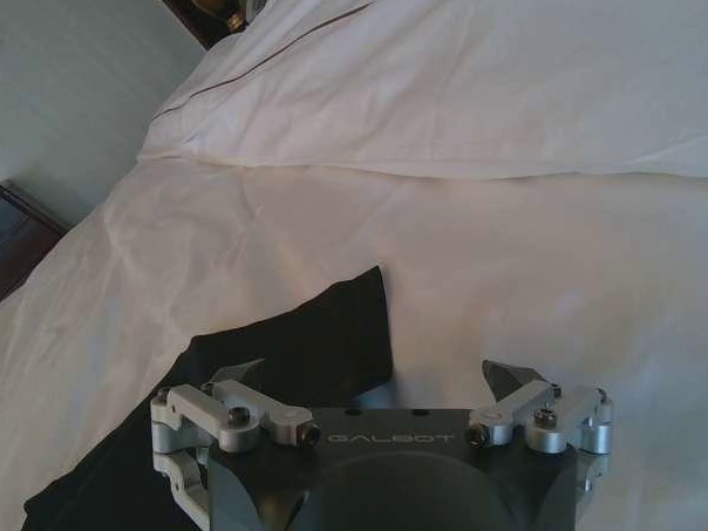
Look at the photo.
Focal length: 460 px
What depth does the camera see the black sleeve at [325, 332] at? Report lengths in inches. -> 11.9 in
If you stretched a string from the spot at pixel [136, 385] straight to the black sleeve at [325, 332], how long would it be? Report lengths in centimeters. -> 25.5 cm
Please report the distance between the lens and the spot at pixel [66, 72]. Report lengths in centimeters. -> 285.3 cm
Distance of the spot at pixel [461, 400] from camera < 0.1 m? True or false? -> false
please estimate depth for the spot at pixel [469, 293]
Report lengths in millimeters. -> 256 mm
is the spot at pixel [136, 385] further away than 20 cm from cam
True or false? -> true
